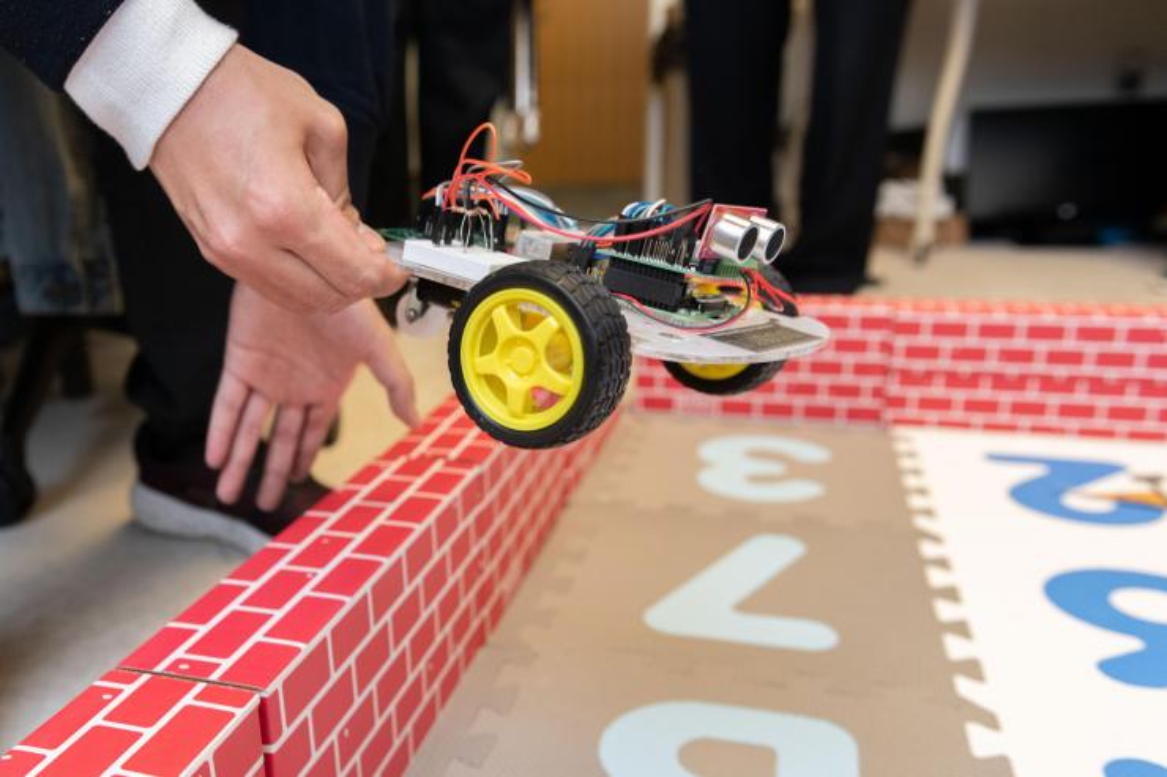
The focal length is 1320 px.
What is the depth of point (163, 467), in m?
1.072
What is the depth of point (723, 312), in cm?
54.1
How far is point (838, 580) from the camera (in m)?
0.965
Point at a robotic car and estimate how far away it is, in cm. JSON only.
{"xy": [590, 298], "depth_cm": 48.6}
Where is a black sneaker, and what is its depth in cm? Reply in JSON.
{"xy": [205, 513], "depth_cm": 104.9}
